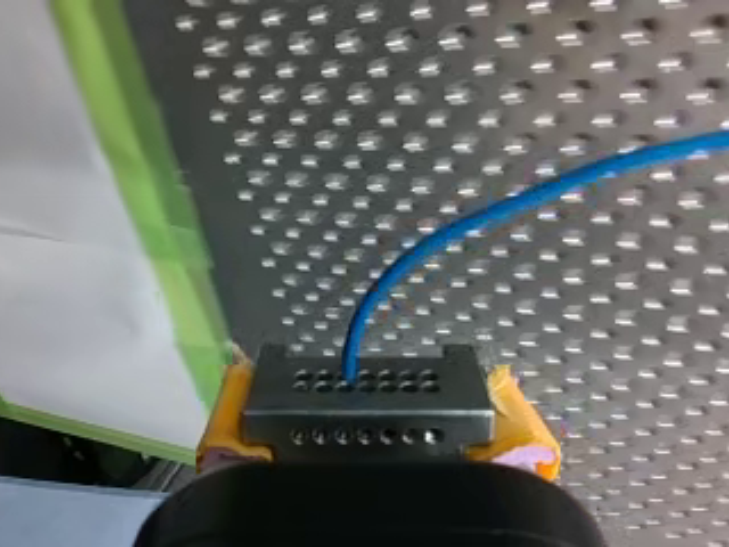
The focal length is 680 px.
- does the surface at column 17, row 174 sit further than 39 inches away from the lens
True or false?
- false
- Estimate the camera's range to the surface at column 331, row 340. Measure in inches.
- 14.6 inches
- So how much further back is the surface at column 684, row 358 than the surface at column 725, row 126, then? Measure in inches.
- 2.5 inches
